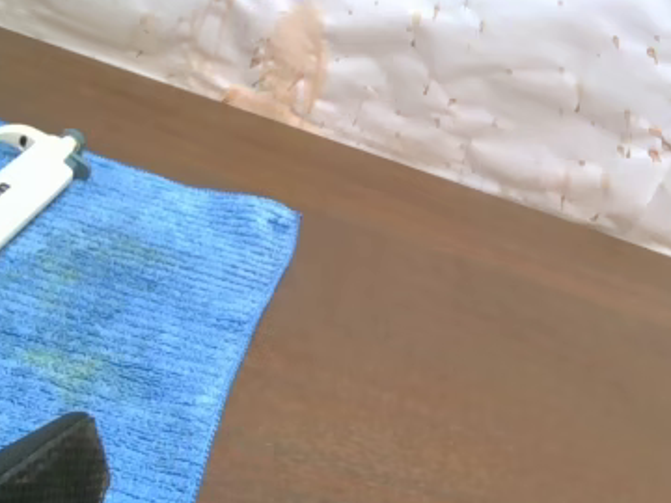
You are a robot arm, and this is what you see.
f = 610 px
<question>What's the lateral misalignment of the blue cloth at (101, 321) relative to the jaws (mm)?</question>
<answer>left: 160 mm</answer>
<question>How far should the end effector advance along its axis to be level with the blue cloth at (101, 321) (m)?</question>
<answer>0.183 m</answer>
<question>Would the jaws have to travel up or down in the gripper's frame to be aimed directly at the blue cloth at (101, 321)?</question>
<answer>down</answer>
